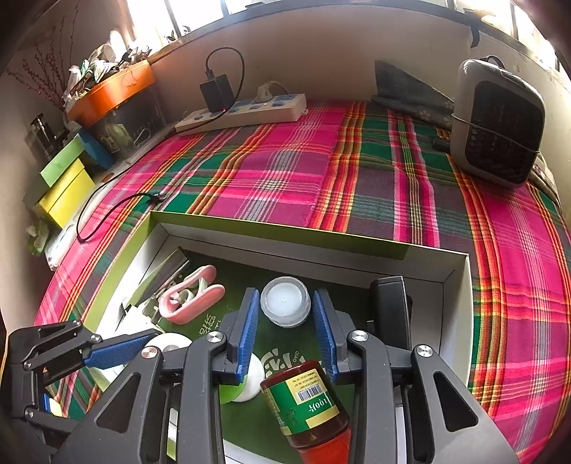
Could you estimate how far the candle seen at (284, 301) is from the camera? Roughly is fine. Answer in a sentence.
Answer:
Its depth is about 12cm.
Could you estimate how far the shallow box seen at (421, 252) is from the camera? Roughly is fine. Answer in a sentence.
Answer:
Its depth is about 10cm.
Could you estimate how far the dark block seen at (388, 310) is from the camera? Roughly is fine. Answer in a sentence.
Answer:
Its depth is about 9cm.
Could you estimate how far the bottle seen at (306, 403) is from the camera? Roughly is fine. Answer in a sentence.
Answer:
Its depth is about 7cm.
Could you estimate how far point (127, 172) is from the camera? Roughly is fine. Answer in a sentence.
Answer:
Its depth is about 35cm.
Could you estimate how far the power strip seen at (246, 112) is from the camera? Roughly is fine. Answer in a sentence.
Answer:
Its depth is about 31cm.
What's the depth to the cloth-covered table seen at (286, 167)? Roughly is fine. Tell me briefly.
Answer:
Maybe 22cm.
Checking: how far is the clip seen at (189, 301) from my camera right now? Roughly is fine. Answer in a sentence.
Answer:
I'd estimate 13cm.
